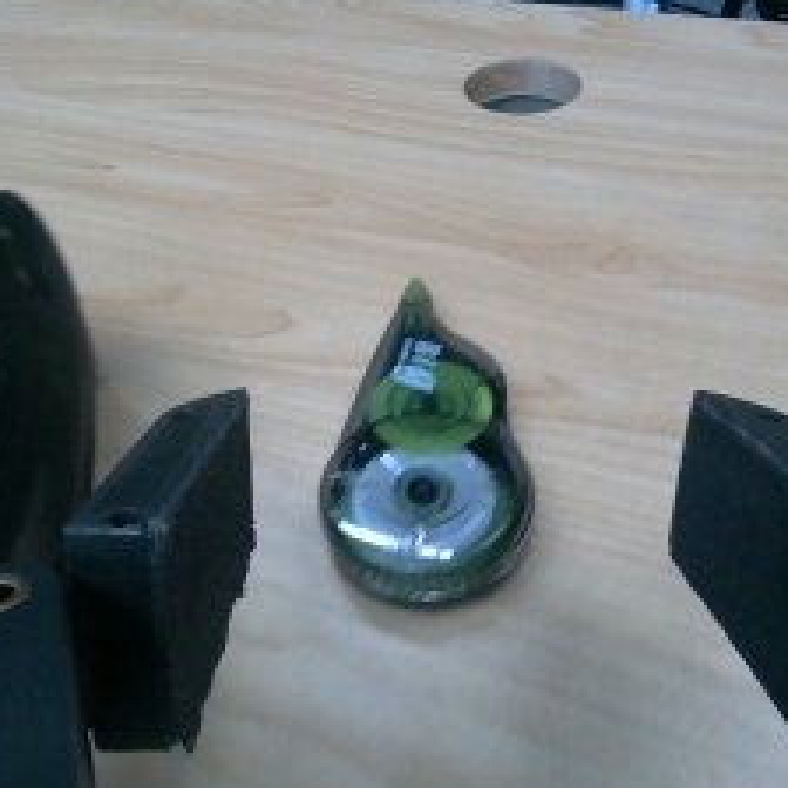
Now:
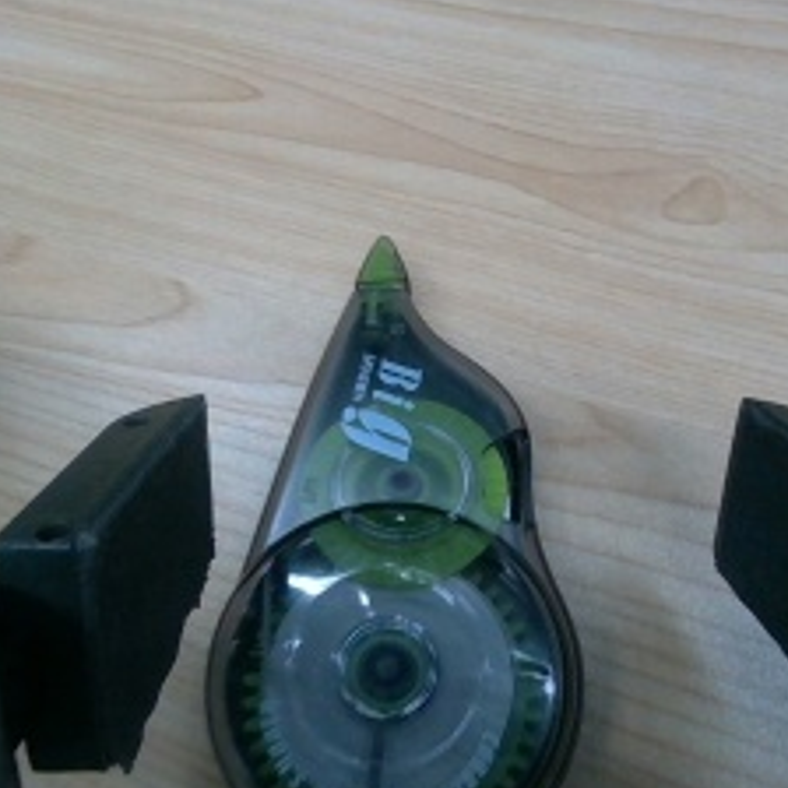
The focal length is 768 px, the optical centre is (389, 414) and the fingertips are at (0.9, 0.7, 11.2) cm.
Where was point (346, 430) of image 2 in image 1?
[395, 378]
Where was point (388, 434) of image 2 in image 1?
[421, 378]
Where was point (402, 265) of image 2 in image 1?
[428, 293]
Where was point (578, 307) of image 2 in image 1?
[540, 321]
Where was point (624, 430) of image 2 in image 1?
[567, 388]
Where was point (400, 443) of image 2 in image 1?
[428, 382]
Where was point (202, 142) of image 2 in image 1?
[293, 230]
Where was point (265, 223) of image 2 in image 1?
[337, 276]
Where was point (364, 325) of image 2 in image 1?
[404, 324]
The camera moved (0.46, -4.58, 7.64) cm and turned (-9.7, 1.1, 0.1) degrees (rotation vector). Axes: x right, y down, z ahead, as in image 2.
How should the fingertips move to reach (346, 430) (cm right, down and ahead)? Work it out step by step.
In image 1: (395, 378)
Lens distortion: small
Without the rotation = (395, 378) rotated by (9.7, -1.1, -0.1) degrees = (380, 245)
Disparity in y = 245 - 430 = -185 px
Pixels from centre = 245 - 414 = -169 px
Depth = (focal length · move down - pixels from centre · move ahead) / disparity = (768 · (-4.58) - (-169) · 7.64) / (-185) = (-3517.44 - (-1291.16)) / (-185) = -2226.28 / (-185) = 12.0 cm
Right of the camera = (x - centre x) · depth / focal length = (346 - 389) · 12.0 / 768 = -0.7 cm
Down from the camera = (y - centre y) · depth / focal length = (430 - 414) · 12.0 / 768 = 0.2 cm
From the fingertips = (right, down, depth) - fingertips = (-0.7, 0.2, 12.0) - (0.9, 0.7, 11.2) = (-1.6, -0.5, 0.8) cm
Would the fingertips close on that exact spot? maybe
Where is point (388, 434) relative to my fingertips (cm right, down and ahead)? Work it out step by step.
In image 1: (421, 378)
Lens distortion: small
Without the rotation = (421, 378) rotated by (9.7, -1.1, -0.1) degrees = (407, 245)
Disparity in y = 245 - 434 = -189 px
Pixels from centre = 245 - 414 = -169 px
Depth = (focal length · move down - pixels from centre · move ahead) / disparity = (768 · (-4.58) - (-169) · 7.64) / (-189) = (-3517.44 - (-1291.16)) / (-189) = -2226.28 / (-189) = 11.8 cm
Right of the camera = (x - centre x) · depth / focal length = (388 - 389) · 11.8 / 768 = 0.0 cm
Down from the camera = (y - centre y) · depth / focal length = (434 - 414) · 11.8 / 768 = 0.3 cm
From the fingertips = (right, down, depth) - fingertips = (0.0, 0.3, 11.8) - (0.9, 0.7, 11.2) = (-0.9, -0.4, 0.6) cm
Would the fingertips close on that exact spot? maybe
